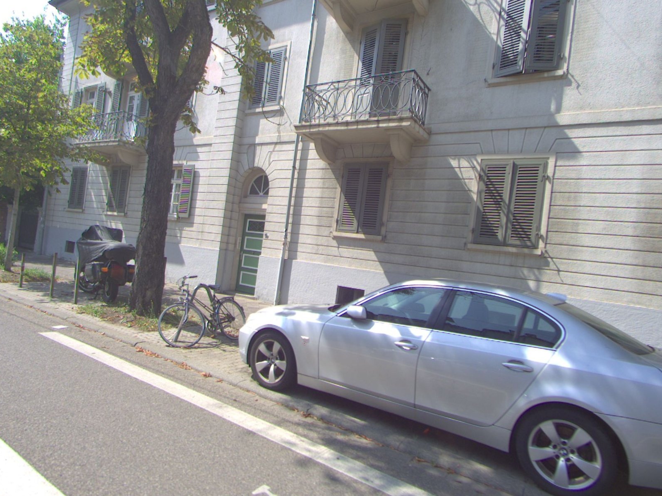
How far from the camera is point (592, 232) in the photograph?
7.50 meters

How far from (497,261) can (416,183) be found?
2430 millimetres

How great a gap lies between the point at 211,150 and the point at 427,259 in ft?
24.9

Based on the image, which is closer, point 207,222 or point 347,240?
point 347,240

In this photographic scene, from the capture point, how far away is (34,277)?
1045cm

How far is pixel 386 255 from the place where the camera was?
9.55 m

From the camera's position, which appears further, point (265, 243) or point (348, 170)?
point (265, 243)

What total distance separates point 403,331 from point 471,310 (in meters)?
1.50

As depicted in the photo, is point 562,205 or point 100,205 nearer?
point 562,205

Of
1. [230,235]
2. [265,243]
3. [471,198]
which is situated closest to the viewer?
[471,198]

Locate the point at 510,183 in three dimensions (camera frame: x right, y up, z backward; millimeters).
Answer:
(3565, 1225, -8228)

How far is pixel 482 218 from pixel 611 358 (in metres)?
5.68

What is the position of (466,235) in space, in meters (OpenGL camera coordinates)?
(2.83, 0.24, -8.63)

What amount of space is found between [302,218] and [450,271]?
415cm

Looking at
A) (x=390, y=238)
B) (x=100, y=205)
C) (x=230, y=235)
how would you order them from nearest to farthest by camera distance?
(x=390, y=238) → (x=230, y=235) → (x=100, y=205)

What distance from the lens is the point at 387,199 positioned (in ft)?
31.6

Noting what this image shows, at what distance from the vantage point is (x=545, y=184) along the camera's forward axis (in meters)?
7.95

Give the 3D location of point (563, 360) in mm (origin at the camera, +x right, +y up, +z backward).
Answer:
(1797, -838, -3188)

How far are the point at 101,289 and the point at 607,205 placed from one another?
9984 mm

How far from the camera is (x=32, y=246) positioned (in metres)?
19.5

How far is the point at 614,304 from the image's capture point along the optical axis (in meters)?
7.21

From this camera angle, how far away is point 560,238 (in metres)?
7.75

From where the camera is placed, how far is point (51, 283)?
33.9 ft
